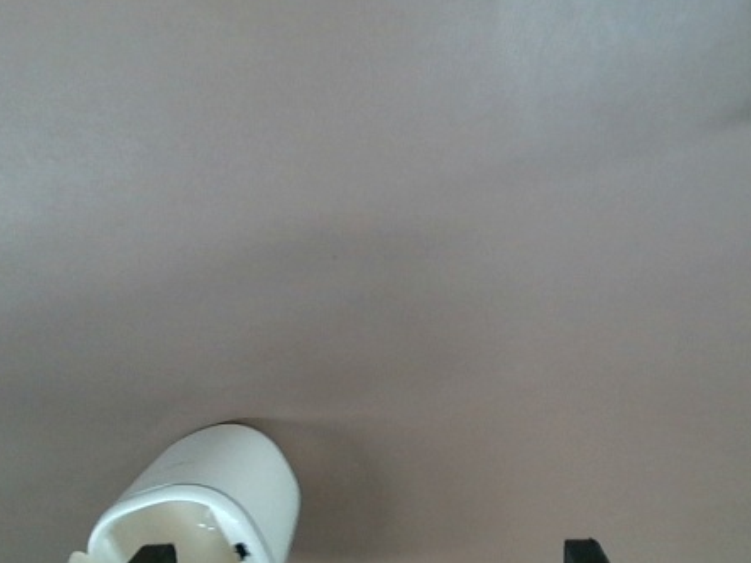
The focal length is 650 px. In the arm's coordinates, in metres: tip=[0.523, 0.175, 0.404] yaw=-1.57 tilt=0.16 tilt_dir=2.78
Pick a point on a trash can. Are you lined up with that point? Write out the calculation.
Trash can: pixel (202, 531)
Going straight down, the gripper lands at: (435, 241)
Error right in the picture ≈ -0.181 m
Error up in the picture ≈ -0.205 m
Picture right, in the arm's axes = (cos(yaw), sin(yaw)) = (cos(-1.57), sin(-1.57)) = (0.001, -1.000)
Picture up, in the arm's axes = (-sin(yaw), cos(yaw)) = (1.000, 0.001)
Move = error right × picture right + error up × picture up = -0.181 × (0.001, -1.000) + (-0.205) × (1.000, 0.001) = (-0.205, 0.181) m
Target = tip + move = (0.523, 0.175) + (-0.205, 0.181) = (0.318, 0.356) m
Distance to move = √((-0.205)² + 0.181²) = 0.273 m
Lined up (within 0.02 m)? 0.273 ≥ 0.02, so no
